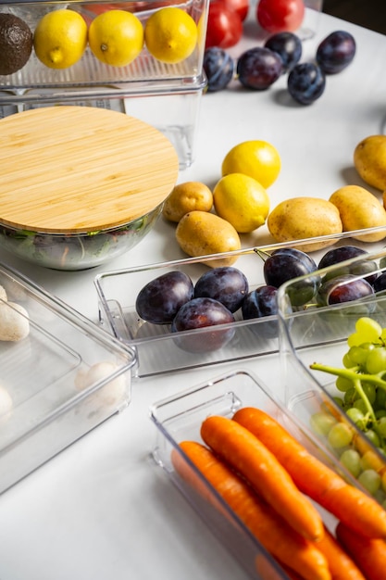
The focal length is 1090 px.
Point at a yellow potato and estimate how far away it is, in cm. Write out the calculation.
Pixel: (305, 221)
Edge pixels: (267, 221), (341, 222)
Size in pixels = √((341 − 267)² + (222 − 221)²) = 74 px
Actual size ≈ 7.8 cm
Depth = focal length × actual size / size in pixels = 1090 × 7.8 / 74 = 114.9 cm
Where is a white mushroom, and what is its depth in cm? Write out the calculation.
Pixel: (100, 374)
Edge pixels: (80, 371), (126, 395)
Size in pixels = √((126 − 80)² + (395 − 371)²) = 52 px
Actual size ≈ 4.6 cm
Depth = focal length × actual size / size in pixels = 1090 × 4.6 / 52 = 96.4 cm
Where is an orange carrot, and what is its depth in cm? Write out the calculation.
Pixel: (262, 473)
Edge pixels: (207, 417), (322, 535)
Size in pixels = √((322 − 207)² + (535 − 417)²) = 165 px
Actual size ≈ 13.3 cm
Depth = focal length × actual size / size in pixels = 1090 × 13.3 / 165 = 87.9 cm
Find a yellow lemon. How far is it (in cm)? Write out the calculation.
Pixel: (241, 202)
Edge pixels: (221, 177), (260, 225)
Size in pixels = √((260 − 221)² + (225 − 177)²) = 62 px
Actual size ≈ 6.6 cm
Depth = focal length × actual size / size in pixels = 1090 × 6.6 / 62 = 116.0 cm
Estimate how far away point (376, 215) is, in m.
1.16
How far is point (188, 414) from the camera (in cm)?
95.5
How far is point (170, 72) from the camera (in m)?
1.24
